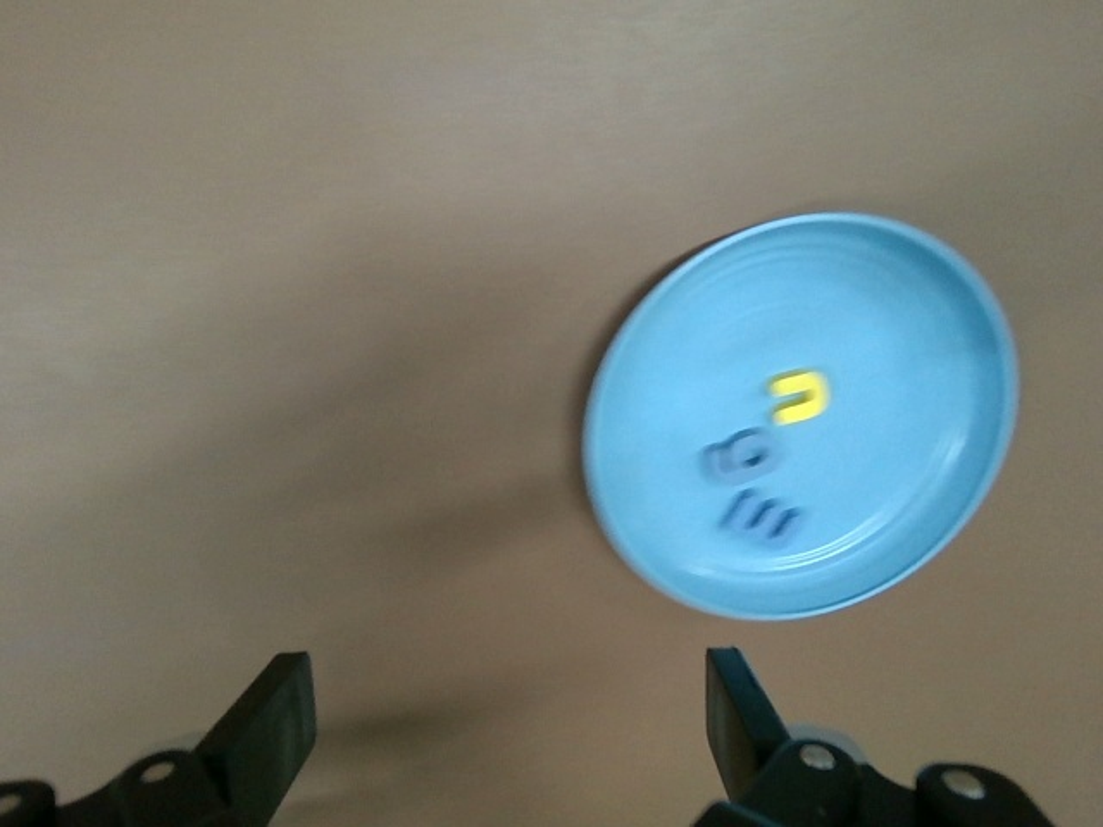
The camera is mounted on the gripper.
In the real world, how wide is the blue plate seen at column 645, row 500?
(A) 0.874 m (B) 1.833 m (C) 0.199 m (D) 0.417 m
C
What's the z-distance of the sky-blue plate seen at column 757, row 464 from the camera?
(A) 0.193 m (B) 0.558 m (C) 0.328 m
C
